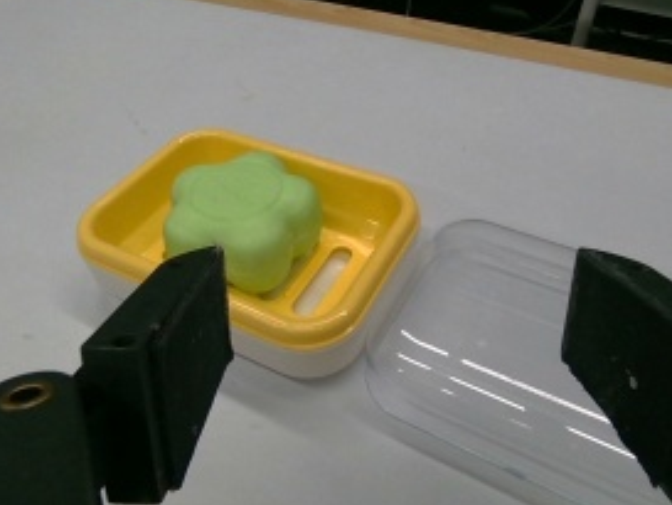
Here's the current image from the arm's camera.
Straight-line distance, the point at x=16, y=1 to the green flower-shaped soap at x=244, y=222? -> About 43.8 cm apart.
What is the range offset of the point at x=16, y=1 behind the point at x=232, y=461? -> Around 30.4 cm deeper.
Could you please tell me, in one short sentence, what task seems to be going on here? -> The robot seems to be handling a soap dish, perhaps to put its cover on or to move the soap.
The green flower-shaped soap at x=244, y=222 or the point at x=599, y=67: which one is farther away from the camera? -> The point at x=599, y=67, I'd say.
the point at x=609, y=474 further than 7.4 cm from cam -> yes
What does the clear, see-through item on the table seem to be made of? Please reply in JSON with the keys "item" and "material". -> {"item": "clear see-through item", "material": "plastic"}
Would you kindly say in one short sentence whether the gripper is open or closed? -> The gripper is open, with a wide gap between its two fingers.
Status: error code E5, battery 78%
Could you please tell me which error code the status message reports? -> Error code E5
